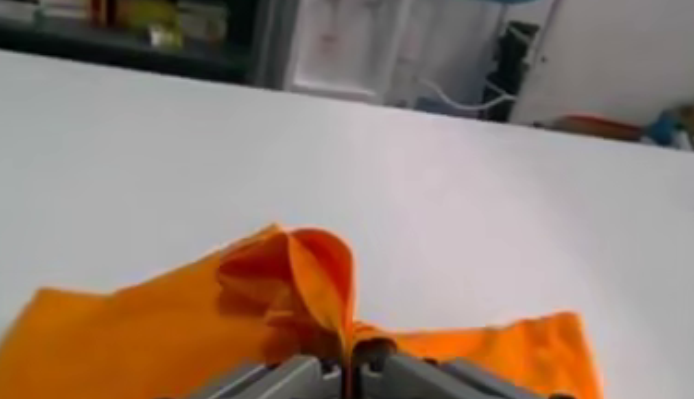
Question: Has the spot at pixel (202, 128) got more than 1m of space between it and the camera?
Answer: No.

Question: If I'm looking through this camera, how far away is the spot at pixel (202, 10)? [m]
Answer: Maybe 1.75m.

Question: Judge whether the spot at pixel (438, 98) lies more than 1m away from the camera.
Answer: Yes.

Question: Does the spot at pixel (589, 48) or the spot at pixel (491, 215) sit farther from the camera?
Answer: I'd go with the spot at pixel (589, 48).

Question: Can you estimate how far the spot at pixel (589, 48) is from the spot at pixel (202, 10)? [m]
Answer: Straight line: 1.38m.

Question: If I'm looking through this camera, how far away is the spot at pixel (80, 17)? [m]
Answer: Depth: 1.67m.

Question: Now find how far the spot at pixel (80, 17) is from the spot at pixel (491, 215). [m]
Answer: Somewhere around 1.52m.

